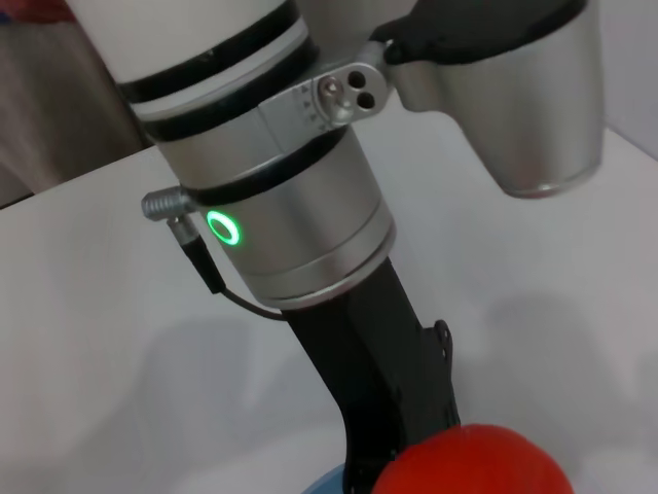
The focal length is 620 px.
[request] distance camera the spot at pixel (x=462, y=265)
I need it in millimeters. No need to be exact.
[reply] 468
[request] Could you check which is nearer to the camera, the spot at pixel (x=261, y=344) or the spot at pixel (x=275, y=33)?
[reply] spot at pixel (x=275, y=33)
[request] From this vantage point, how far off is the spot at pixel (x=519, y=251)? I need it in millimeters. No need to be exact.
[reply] 467
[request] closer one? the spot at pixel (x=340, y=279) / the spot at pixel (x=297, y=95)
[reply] spot at pixel (x=297, y=95)
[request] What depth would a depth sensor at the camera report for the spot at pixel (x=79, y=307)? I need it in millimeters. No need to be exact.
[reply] 508
